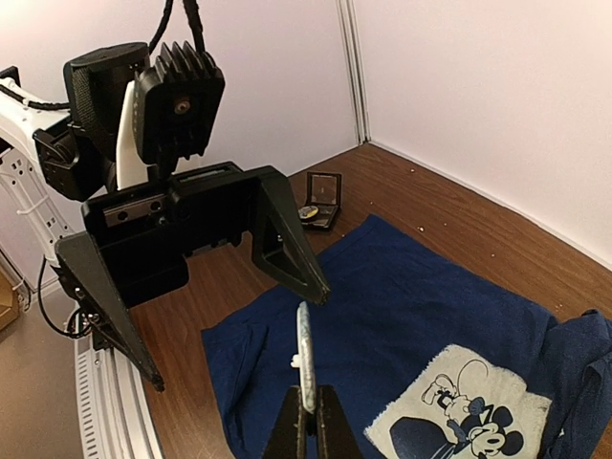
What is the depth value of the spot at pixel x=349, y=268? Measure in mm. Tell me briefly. 516 mm.
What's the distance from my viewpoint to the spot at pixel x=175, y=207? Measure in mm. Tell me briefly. 162 mm or so.
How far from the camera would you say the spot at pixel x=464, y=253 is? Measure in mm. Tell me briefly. It's roughly 495 mm from the lens.
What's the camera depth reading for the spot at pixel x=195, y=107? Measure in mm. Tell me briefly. 124 mm from the camera.
